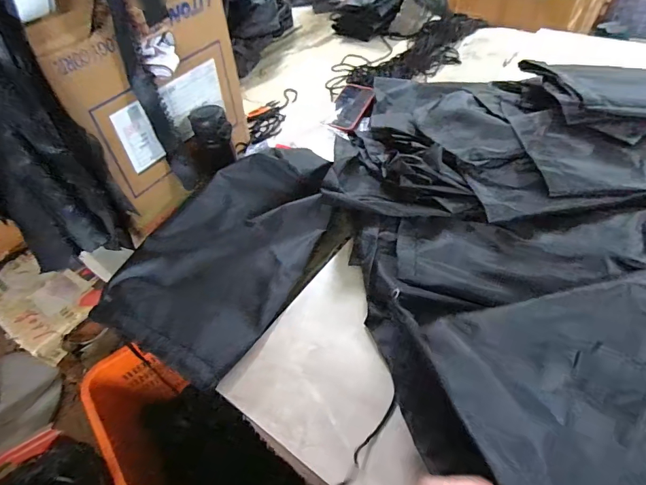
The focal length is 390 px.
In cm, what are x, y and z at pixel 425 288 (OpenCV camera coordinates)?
(13.6, 6.3, 52.2)

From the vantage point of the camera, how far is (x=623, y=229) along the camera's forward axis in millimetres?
493

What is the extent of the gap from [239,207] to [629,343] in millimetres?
547

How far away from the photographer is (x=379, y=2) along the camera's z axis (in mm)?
1068

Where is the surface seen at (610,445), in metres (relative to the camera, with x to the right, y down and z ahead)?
(0.268, 0.191, 0.366)

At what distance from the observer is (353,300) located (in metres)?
0.547

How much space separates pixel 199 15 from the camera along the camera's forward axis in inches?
23.82

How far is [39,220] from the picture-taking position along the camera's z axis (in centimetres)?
54.0

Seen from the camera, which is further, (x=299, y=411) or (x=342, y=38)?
(x=342, y=38)

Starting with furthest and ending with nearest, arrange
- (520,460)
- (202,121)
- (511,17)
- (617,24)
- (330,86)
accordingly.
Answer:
(617,24) → (511,17) → (330,86) → (202,121) → (520,460)

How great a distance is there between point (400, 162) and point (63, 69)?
452mm

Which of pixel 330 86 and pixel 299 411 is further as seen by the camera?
pixel 330 86

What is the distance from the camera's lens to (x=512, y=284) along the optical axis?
500 millimetres

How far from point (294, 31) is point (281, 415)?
3.660 ft

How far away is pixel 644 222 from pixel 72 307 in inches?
41.89

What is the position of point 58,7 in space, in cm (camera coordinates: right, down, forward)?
(-30.4, -26.9, 44.8)

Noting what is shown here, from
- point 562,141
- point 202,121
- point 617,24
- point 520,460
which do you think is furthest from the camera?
point 617,24

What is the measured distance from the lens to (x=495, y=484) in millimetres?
297

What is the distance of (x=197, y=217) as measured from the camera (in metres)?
0.638

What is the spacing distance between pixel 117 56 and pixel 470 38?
0.933 m

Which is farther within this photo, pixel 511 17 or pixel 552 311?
pixel 511 17

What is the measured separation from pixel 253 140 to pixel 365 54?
1.442 ft

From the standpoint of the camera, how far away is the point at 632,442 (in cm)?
38.3
